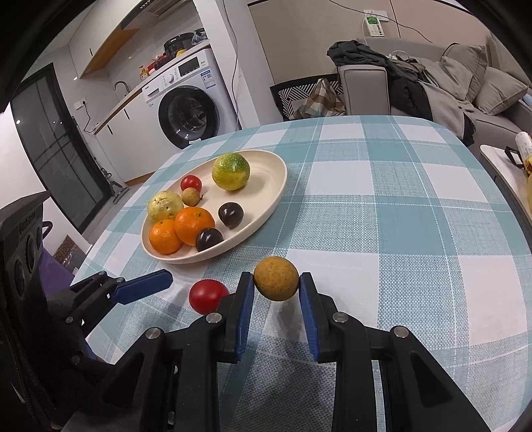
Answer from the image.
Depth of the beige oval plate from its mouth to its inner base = 24 mm
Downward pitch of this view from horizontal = 39°
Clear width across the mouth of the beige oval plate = 186 mm
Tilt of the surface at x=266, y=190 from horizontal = 8°
